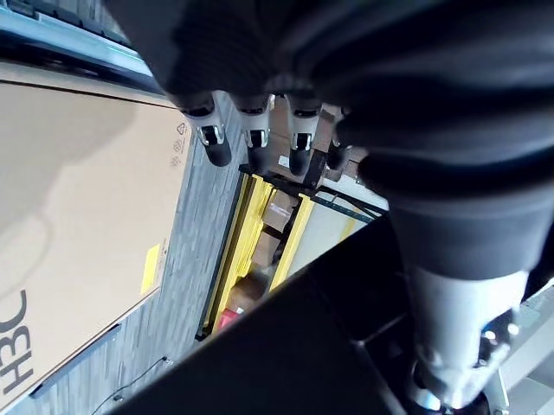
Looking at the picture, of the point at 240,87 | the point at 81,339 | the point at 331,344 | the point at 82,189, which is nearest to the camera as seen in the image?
the point at 240,87

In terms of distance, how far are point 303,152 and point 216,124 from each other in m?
0.080

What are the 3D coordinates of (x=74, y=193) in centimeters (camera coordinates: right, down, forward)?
(-23.1, -3.3, 30.0)

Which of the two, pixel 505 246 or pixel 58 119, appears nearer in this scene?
pixel 505 246

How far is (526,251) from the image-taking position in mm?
66

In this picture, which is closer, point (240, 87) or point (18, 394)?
point (240, 87)

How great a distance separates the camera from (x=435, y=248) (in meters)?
0.070

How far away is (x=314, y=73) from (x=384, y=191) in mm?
34

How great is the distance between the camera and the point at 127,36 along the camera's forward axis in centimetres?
7.6

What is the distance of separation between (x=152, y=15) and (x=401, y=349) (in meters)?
0.143

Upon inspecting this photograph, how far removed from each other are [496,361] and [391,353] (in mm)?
36

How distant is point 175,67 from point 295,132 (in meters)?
0.127

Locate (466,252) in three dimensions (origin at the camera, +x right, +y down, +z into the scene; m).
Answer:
(0.045, 0.007, 0.067)

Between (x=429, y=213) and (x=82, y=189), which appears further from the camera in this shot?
(x=82, y=189)

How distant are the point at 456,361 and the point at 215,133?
0.157m

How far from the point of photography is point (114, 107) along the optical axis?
0.981ft

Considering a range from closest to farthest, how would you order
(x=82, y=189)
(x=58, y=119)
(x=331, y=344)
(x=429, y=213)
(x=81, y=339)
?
1. (x=429, y=213)
2. (x=331, y=344)
3. (x=58, y=119)
4. (x=82, y=189)
5. (x=81, y=339)

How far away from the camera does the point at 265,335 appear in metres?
0.124

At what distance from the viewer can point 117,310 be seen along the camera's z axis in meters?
0.474

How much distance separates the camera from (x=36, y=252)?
0.291 m

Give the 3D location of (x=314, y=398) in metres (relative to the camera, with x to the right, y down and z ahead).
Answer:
(0.013, 0.074, 0.114)

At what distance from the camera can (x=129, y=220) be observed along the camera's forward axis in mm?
405

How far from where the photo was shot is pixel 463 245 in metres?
0.066
